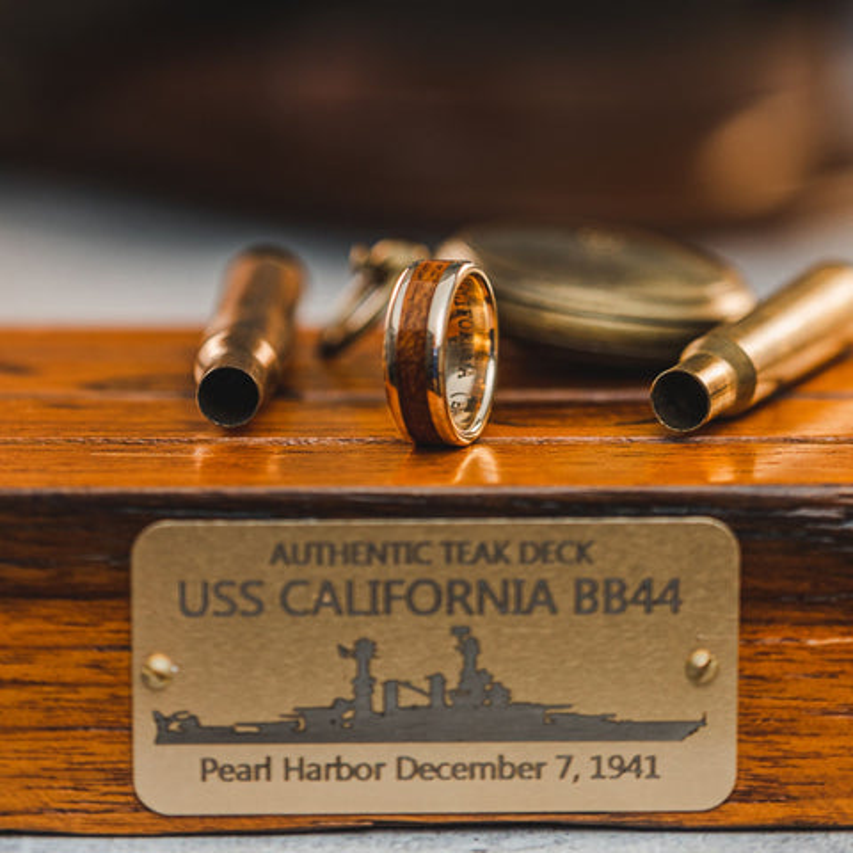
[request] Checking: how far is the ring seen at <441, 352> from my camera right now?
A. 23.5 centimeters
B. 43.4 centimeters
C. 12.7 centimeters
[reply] A
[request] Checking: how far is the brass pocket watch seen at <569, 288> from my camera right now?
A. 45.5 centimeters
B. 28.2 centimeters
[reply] B
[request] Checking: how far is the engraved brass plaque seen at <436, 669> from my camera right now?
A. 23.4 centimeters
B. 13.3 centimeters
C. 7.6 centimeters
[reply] A
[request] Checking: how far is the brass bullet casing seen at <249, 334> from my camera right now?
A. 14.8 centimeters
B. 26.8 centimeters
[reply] B
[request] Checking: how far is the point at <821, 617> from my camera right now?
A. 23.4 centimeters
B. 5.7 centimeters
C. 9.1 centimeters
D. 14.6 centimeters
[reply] A
